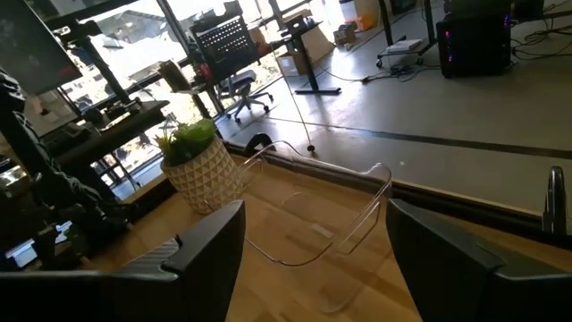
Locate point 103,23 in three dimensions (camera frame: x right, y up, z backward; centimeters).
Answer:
(-212.9, 156.0, -322.7)

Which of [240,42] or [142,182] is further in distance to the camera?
[142,182]

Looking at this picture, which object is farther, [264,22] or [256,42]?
[264,22]

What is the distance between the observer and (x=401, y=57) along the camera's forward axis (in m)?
3.528

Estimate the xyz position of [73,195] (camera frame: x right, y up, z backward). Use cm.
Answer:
(-44.8, -6.9, -58.8)

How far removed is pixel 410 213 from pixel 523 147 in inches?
79.56

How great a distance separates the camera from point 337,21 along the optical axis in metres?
4.995

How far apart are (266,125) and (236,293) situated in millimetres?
3017

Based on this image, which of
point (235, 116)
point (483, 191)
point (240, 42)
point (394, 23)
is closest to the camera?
point (483, 191)

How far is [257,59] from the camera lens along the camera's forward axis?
2.690 meters

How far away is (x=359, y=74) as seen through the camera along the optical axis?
359.1 centimetres

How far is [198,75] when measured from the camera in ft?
8.333

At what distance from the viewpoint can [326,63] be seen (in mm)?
4515

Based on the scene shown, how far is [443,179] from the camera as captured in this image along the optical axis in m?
1.664

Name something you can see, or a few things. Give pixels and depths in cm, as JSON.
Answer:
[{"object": "basket", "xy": [335, 223], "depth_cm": 45.3}]

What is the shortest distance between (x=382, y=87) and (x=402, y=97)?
15.51 inches

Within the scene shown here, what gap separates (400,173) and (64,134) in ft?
5.699

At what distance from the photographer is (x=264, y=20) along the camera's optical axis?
4197 mm
